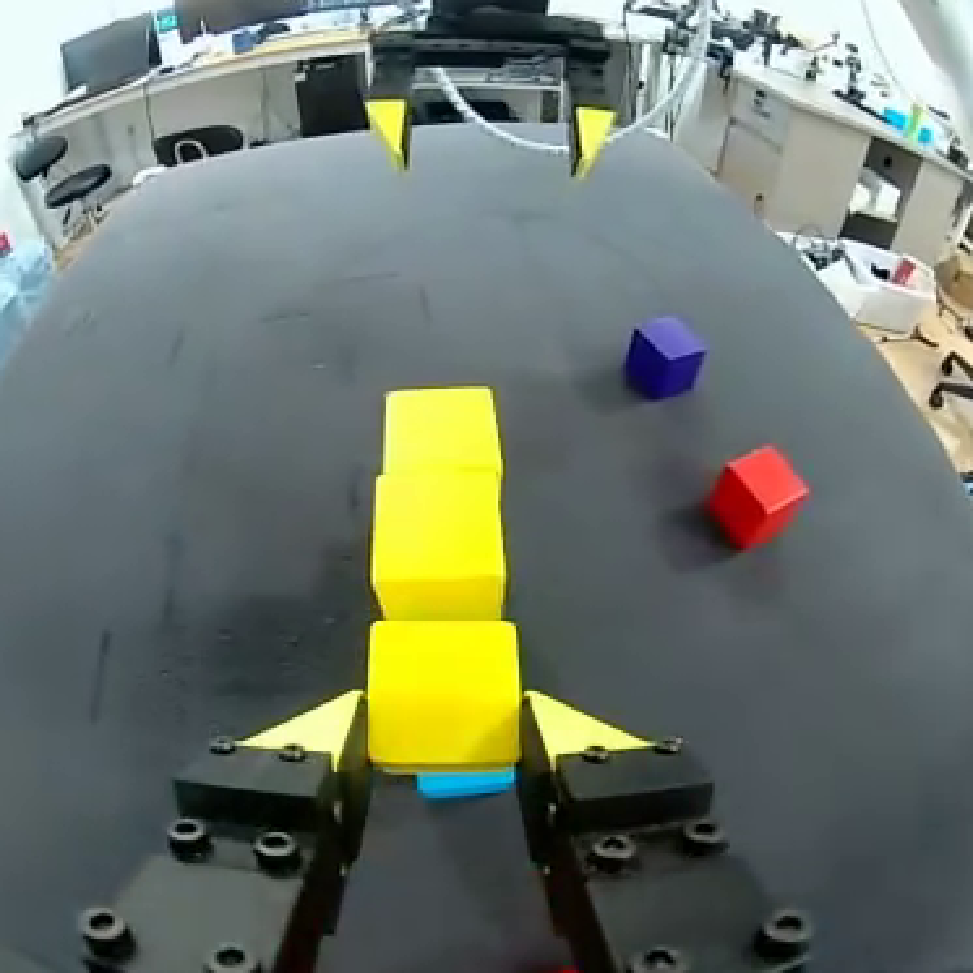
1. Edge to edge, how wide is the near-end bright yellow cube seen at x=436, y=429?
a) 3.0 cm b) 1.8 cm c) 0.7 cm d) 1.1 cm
a)
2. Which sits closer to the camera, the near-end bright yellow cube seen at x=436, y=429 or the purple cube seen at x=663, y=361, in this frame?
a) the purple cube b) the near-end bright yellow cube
b)
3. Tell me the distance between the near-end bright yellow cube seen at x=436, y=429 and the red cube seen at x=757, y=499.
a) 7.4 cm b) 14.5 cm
b)
